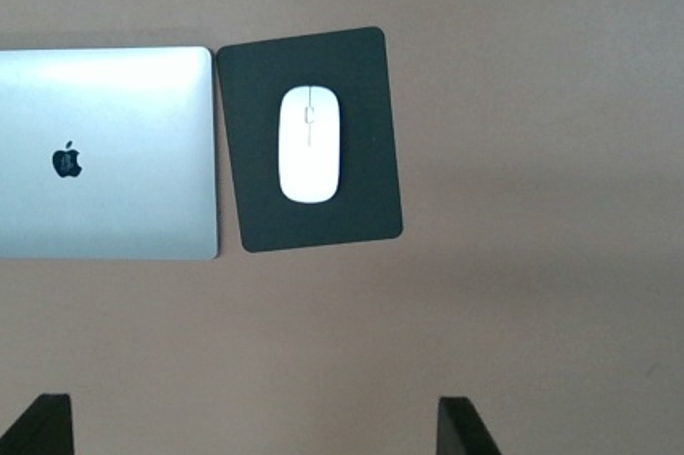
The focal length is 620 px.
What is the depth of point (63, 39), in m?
0.61
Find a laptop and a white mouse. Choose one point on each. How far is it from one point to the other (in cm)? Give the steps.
Laptop: pixel (72, 154), depth ≈ 62.7 cm
White mouse: pixel (308, 132), depth ≈ 60.2 cm
Offset across the image ≈ 23.8 cm
Depth offset = 62.7 - 60.2 = 2.5 cm
Distance = √(offset across the image² + depth offset²) = √(23.8² + 2.5²) = 23.9 cm
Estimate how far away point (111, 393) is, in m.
0.68
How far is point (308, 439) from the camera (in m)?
0.67
